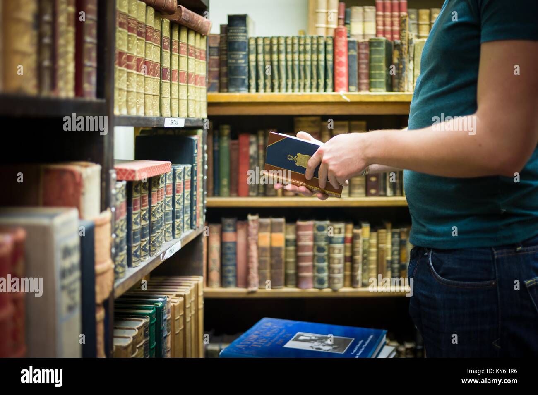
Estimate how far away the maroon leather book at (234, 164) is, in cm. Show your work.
Edge pixels: (234, 139), (234, 196)
Actual size ≈ 24.6 cm
Apparent size = 196 - 139 = 57 px
Focal length ≈ 510 px
Depth = focal length × actual size / apparent size = 510 × 24.6 / 57 = 220.1 cm
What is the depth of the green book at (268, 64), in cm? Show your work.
Edge pixels: (267, 37), (268, 92)
Actual size ≈ 22.7 cm
Apparent size = √((268 - 267)² + (92 - 37)²) = 55 px
Depth = focal length × actual size / apparent size = 510 × 22.7 / 55 = 210.5 cm
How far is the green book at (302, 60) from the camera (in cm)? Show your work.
Edge pixels: (301, 35), (301, 92)
Actual size ≈ 23.4 cm
Apparent size = 92 - 35 = 57 px
Depth = focal length × actual size / apparent size = 510 × 23.4 / 57 = 209.4 cm
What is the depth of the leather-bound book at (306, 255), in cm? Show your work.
Edge pixels: (304, 221), (304, 289)
Actual size ≈ 28.7 cm
Apparent size = 289 - 221 = 68 px
Depth = focal length × actual size / apparent size = 510 × 28.7 / 68 = 215.2 cm
